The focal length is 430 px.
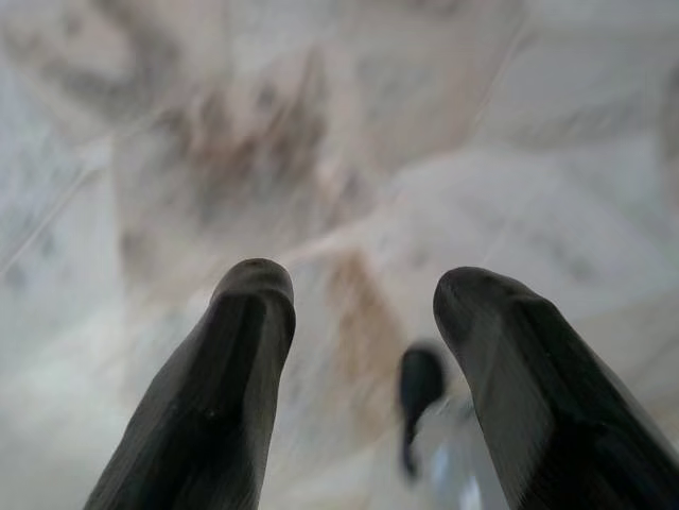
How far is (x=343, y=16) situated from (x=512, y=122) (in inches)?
14.81

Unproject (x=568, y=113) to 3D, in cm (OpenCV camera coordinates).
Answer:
(43.9, -28.2, 84.5)

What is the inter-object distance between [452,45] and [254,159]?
1.476 ft

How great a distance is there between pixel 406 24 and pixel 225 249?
54.8 centimetres

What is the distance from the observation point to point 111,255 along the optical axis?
68.9 centimetres

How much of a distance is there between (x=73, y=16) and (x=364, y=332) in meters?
0.81

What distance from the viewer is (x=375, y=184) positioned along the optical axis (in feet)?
2.29

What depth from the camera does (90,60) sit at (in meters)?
0.80

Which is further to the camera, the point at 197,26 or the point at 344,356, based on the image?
the point at 197,26

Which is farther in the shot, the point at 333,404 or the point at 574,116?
the point at 574,116

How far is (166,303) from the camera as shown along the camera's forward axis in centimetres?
67.2

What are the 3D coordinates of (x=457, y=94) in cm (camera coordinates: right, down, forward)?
(21.1, -30.1, 79.9)

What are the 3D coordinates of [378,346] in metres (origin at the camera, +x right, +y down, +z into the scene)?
(0.052, 0.135, 0.656)

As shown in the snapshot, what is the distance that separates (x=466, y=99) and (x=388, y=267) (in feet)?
1.21

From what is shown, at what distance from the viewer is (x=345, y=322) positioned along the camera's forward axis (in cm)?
66.1

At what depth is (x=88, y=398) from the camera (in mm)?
664

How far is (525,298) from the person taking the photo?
0.07m

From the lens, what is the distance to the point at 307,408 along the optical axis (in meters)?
0.65

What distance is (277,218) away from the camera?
0.69 metres

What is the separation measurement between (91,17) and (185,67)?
0.24 metres
